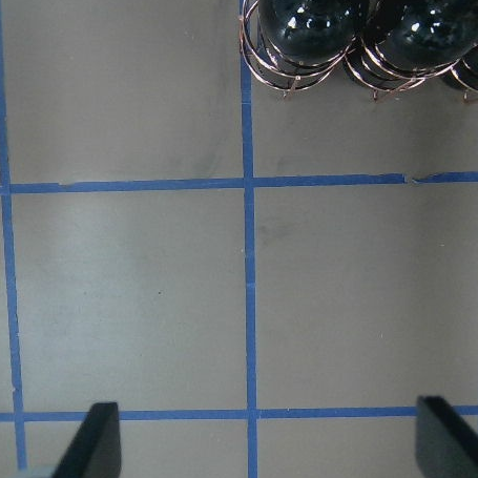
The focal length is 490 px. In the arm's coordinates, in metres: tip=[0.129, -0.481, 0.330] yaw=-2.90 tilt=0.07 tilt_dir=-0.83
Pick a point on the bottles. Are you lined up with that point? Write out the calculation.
Bottles: pixel (310, 20)
Where the gripper would land: (251, 276)
Offset right in the picture ≈ 0.036 m
Offset up in the picture ≈ 0.181 m
Picture right, in the arm's axes = (cos(yaw), sin(yaw)) = (cos(-2.90), sin(-2.90)) = (-0.971, -0.239)
Picture up, in the arm's axes = (-sin(yaw), cos(yaw)) = (0.239, -0.971)
Move = offset right * picture right + offset up * picture up = 0.036 * (-0.971, -0.239) + 0.181 * (0.239, -0.971) = (0.008, -0.184) m
New position = tip + move = (0.129, -0.481) + (0.008, -0.184) = (0.137, -0.665) m
Length of the move = sqrt(0.008^2 + (-0.184)^2) = 0.184 m
Lined up (within 0.02 m)? 0.184 >= 0.02, so no
